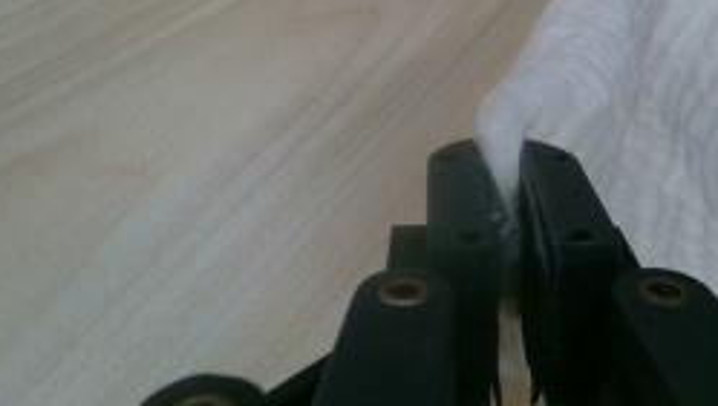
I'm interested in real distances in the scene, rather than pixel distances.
- Between the point at 229,159 and the point at 7,64, how far is it? No need to be exact.
- 5 centimetres
- Between the point at 679,122 and the point at 258,87, how far is it? No need to be exact.
- 14 centimetres
- Between the point at 615,105 and the point at 670,56, how far is it? No need to be exact.
- 5 centimetres
- How far from the camera would you say the point at 102,393 is? No need to be exact.
- 13 centimetres
